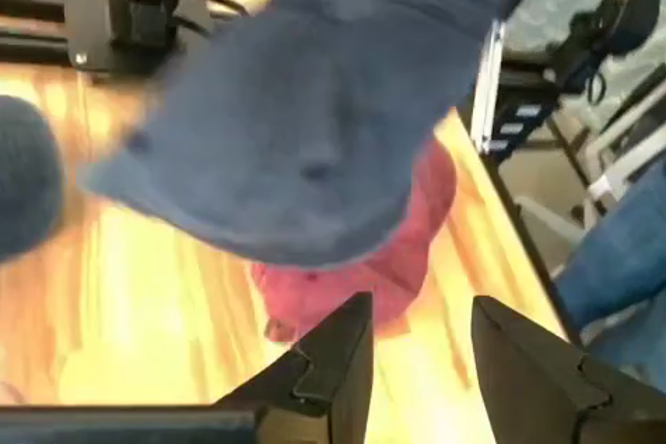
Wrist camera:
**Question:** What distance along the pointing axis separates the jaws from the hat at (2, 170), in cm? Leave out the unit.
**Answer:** 20.6

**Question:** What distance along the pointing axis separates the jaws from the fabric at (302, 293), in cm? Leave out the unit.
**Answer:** 19.7

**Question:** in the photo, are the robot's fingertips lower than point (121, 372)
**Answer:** no

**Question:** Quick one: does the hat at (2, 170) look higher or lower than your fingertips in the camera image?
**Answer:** higher

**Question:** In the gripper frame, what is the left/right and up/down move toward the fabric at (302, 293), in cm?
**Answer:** left 7.5 and down 9.3

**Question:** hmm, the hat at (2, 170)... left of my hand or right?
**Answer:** left

